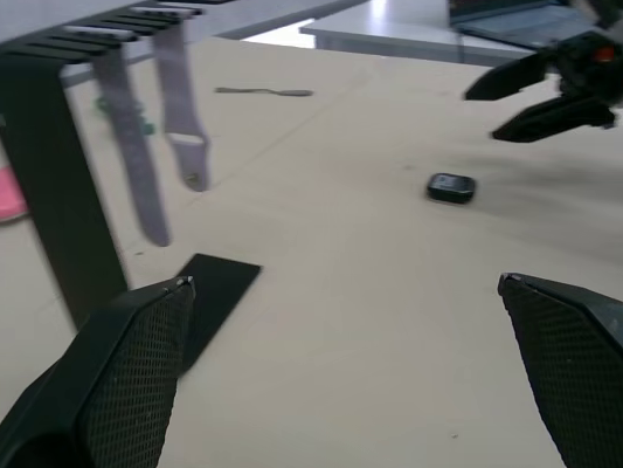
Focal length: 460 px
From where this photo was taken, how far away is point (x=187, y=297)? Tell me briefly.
Maybe 0.096 m.
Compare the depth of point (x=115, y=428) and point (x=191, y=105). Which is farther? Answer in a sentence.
It would be point (x=191, y=105).
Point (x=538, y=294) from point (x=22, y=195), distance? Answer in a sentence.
My estimate is 0.199 m.
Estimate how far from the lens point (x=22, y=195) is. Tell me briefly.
Depth: 0.193 m.
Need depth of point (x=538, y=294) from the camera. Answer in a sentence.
The depth is 0.086 m.
